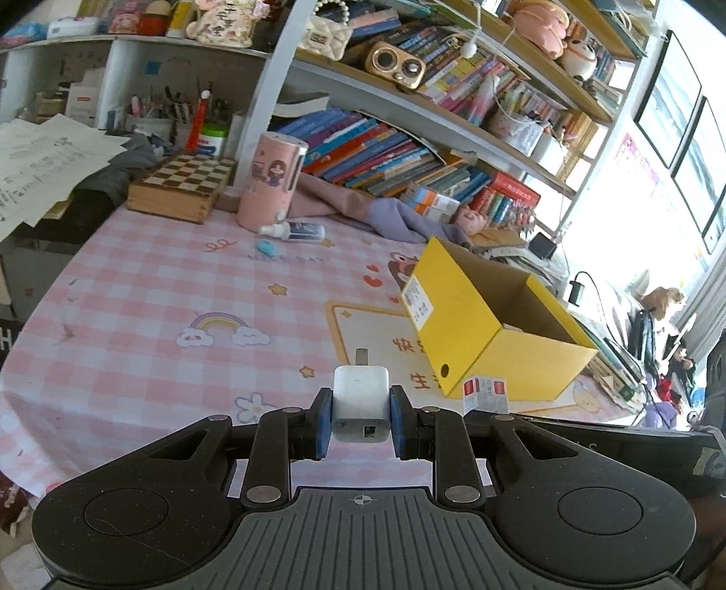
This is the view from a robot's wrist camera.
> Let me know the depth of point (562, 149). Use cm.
From the viewpoint of this photo, point (562, 149) is 76.5cm away.
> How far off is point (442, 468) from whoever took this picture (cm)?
From the lens, point (442, 468) is about 6.9cm away.
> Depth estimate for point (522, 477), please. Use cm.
Point (522, 477) appears at a camera distance of 6.2cm.
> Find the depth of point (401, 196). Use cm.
The distance from the camera to point (401, 196) is 85.5cm.
